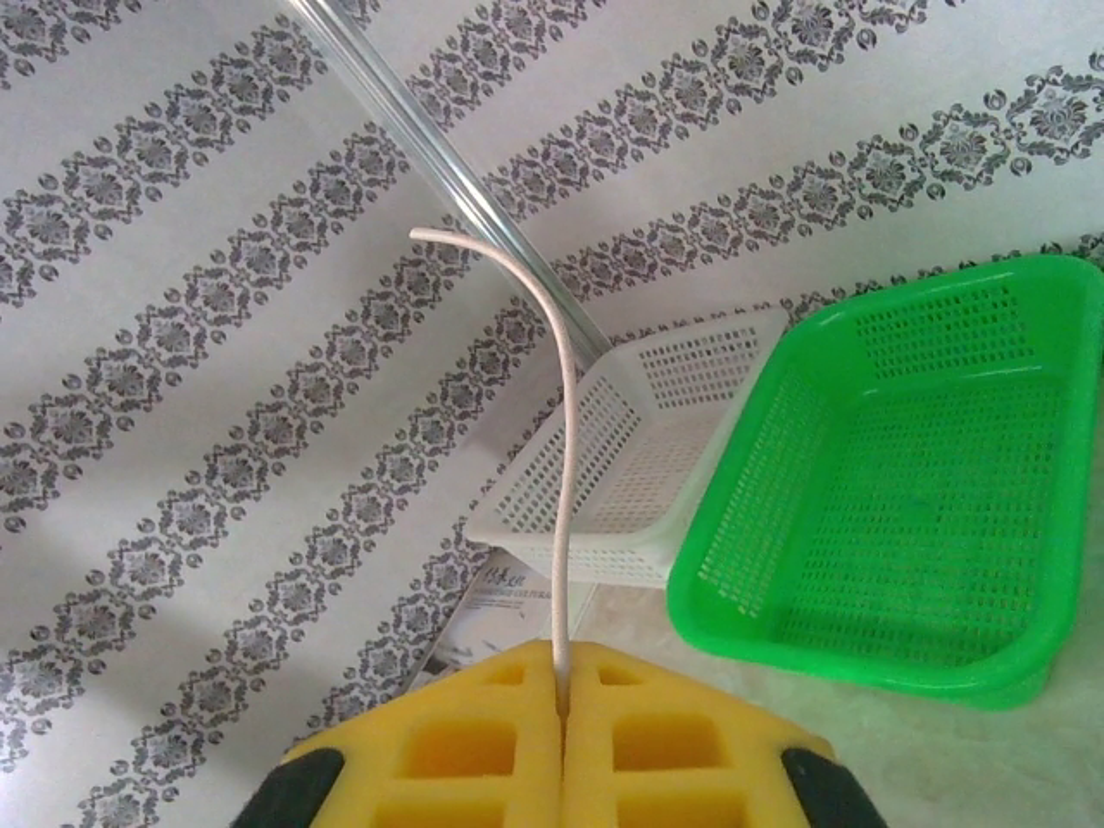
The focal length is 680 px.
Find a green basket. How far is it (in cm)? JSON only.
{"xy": [887, 535], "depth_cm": 54.7}
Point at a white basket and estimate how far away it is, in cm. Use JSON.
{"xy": [661, 401], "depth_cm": 87.0}
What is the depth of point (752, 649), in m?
0.442
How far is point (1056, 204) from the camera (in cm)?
49.6
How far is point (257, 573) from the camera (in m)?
0.697
